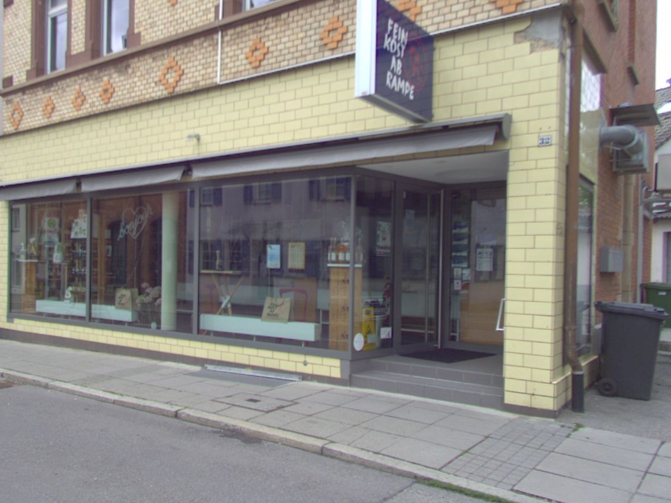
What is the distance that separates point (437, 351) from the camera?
8290 millimetres

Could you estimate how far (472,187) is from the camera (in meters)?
9.13

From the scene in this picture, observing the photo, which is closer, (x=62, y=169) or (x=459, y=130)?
(x=459, y=130)

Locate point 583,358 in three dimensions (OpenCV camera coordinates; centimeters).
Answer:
(241, 103, 639)

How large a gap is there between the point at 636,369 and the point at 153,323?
21.3 feet

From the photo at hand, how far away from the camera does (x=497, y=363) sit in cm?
853

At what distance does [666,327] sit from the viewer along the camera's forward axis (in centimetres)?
715

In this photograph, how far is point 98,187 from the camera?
932 centimetres

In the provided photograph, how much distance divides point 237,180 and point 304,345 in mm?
2362

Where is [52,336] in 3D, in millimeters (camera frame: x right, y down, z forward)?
(-5105, 1489, 10137)

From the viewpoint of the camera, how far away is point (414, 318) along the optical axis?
9652 millimetres

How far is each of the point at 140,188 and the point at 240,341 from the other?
2.98 meters

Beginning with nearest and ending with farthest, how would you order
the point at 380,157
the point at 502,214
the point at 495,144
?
1. the point at 495,144
2. the point at 380,157
3. the point at 502,214

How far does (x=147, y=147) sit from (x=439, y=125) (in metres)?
4.65

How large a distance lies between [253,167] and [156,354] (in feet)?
10.8

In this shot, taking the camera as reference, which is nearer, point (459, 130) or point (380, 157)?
point (459, 130)

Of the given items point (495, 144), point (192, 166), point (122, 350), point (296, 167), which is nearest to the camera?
point (495, 144)

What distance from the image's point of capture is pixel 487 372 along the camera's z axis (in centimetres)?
880

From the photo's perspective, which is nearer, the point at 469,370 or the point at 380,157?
the point at 380,157

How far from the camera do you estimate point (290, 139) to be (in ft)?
25.2

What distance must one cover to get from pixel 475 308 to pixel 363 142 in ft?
10.8

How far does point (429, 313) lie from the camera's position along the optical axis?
944cm

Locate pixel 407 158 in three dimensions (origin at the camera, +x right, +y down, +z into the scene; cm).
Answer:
(78, -101, 702)
